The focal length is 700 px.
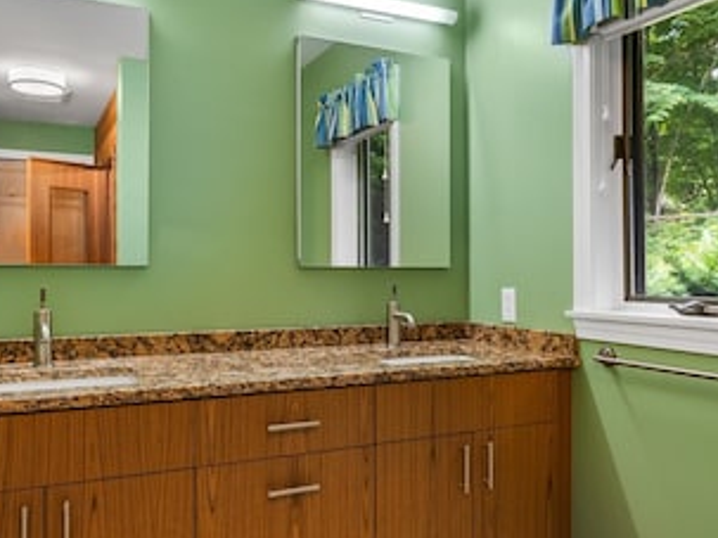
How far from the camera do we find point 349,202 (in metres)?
2.47

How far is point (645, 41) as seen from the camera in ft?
7.13

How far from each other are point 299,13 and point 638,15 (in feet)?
3.46

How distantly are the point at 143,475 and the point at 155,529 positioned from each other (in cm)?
13

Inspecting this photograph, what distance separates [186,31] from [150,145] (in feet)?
1.24

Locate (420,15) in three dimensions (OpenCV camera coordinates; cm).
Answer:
(21, -89, 262)

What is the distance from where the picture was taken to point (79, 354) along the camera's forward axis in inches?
79.6

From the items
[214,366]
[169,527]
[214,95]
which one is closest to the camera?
[169,527]

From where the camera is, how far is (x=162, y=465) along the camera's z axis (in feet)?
5.09

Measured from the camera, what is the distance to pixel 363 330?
2466 millimetres

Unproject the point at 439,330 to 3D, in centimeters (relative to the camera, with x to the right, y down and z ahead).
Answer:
(29, 24, 260)

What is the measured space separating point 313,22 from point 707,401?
1698 mm

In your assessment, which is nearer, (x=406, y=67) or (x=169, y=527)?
(x=169, y=527)

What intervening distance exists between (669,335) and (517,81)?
1039mm

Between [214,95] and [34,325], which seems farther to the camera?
[214,95]

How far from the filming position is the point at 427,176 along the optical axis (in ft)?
8.58

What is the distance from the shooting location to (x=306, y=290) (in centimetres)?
240

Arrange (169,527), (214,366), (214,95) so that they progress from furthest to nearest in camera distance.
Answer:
(214,95), (214,366), (169,527)

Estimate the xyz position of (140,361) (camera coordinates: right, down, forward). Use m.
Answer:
(-0.65, 0.28, 2.06)

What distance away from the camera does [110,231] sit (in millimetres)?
2097

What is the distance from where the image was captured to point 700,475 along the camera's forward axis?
179 centimetres

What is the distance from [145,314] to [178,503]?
2.43 feet

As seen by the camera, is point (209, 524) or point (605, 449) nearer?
point (209, 524)
